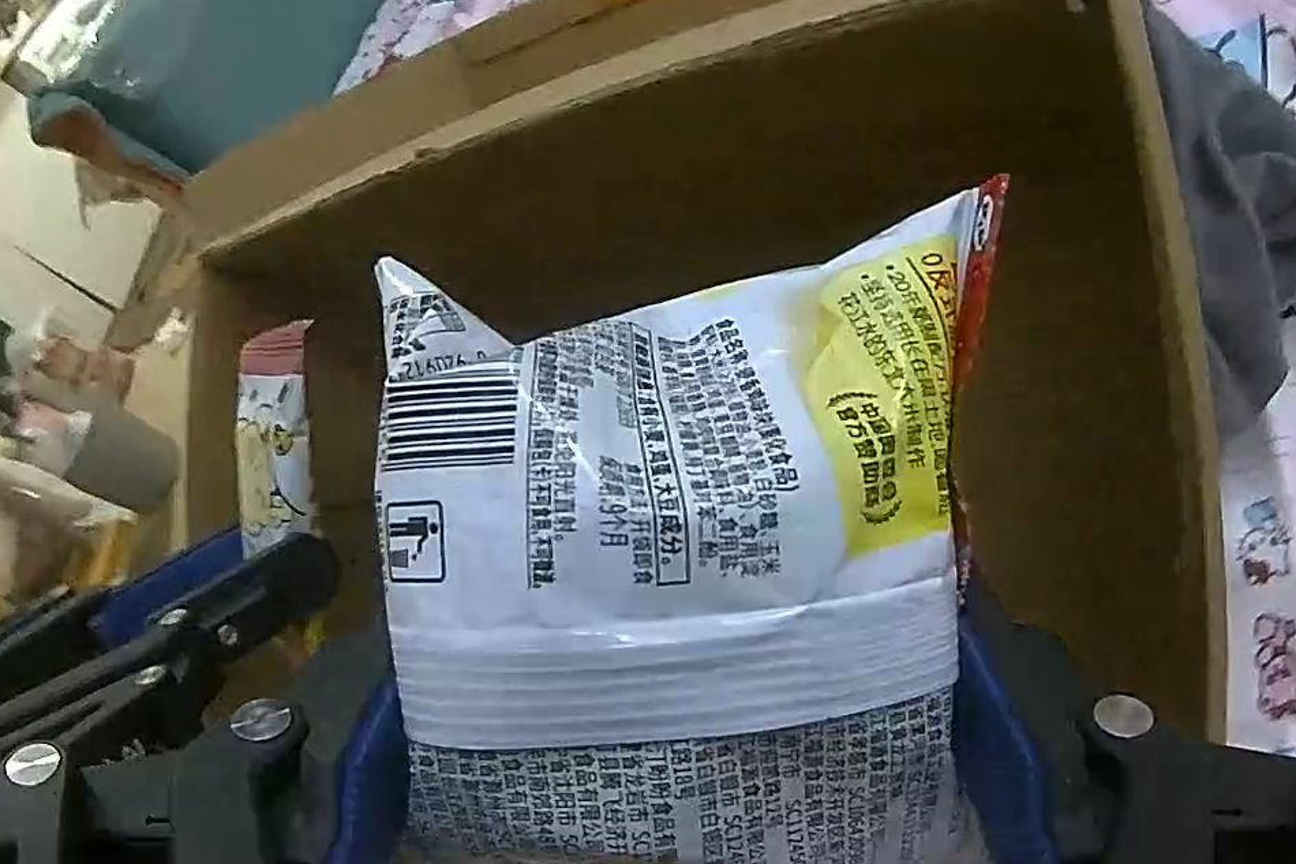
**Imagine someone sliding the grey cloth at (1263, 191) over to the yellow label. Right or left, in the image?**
Left

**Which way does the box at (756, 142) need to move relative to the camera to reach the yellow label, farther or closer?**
Closer

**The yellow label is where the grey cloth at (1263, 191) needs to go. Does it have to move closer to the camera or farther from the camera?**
Closer

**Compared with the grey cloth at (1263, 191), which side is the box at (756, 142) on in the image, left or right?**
Left

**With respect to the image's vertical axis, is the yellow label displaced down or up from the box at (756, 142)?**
Down

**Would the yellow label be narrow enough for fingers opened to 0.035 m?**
Yes

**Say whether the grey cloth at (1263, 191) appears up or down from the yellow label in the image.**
Up

